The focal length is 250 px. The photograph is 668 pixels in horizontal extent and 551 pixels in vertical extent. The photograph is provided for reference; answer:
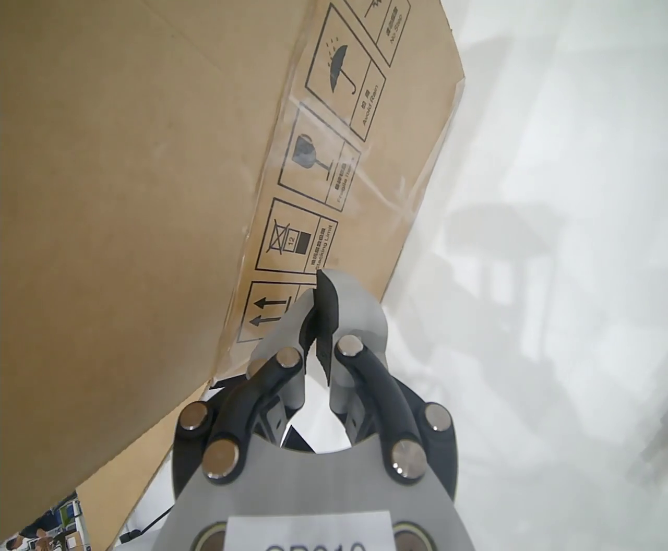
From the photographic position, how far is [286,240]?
11.5cm

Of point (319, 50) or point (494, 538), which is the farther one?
point (494, 538)

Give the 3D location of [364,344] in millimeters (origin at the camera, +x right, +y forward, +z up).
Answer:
(13, 90, -24)

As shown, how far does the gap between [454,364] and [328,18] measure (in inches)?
8.89

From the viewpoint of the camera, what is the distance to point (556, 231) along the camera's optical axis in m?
0.160

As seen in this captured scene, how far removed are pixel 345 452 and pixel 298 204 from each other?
0.298ft

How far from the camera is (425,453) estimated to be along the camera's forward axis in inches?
2.52

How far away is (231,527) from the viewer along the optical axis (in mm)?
47

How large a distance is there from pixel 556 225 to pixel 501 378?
115mm

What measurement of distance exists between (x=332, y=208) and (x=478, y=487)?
9.28 inches

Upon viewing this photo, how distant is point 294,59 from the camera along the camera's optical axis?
0.079m

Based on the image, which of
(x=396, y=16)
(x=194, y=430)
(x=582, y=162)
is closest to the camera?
(x=194, y=430)

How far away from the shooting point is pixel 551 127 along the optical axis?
15.9 centimetres

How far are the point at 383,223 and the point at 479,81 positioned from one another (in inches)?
5.66

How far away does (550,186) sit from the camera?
0.161m

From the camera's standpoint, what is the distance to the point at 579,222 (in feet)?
0.499

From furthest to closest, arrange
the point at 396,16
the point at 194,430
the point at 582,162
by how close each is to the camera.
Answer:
the point at 582,162
the point at 396,16
the point at 194,430

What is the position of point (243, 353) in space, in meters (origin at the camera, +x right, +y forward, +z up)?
(-0.041, 0.125, -0.039)

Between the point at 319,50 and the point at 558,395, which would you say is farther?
the point at 558,395

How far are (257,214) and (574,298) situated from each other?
0.200 m

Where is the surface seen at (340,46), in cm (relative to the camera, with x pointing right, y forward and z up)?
(0.5, 9.1, 8.8)

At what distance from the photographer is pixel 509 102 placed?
6.85 inches
